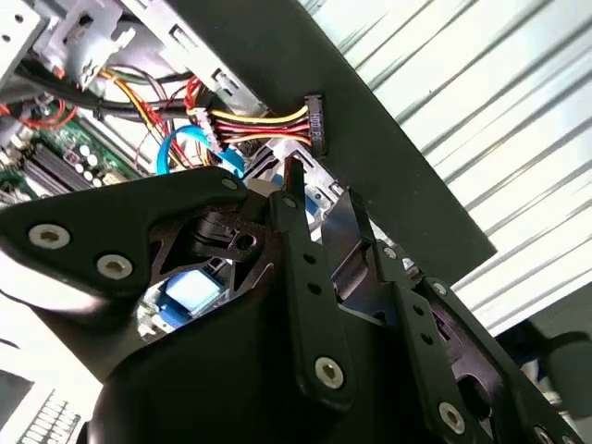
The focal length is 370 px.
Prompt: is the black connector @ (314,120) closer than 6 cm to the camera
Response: no

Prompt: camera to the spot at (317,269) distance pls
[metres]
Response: Its depth is about 0.090 m.

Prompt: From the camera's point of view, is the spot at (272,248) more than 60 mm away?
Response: yes

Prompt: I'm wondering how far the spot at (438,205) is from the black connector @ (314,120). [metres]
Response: approx 0.076 m

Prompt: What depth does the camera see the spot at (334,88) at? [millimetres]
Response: The camera is 147 mm from the spot at (334,88).

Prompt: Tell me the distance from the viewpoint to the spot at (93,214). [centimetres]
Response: Approximately 7.6 cm.

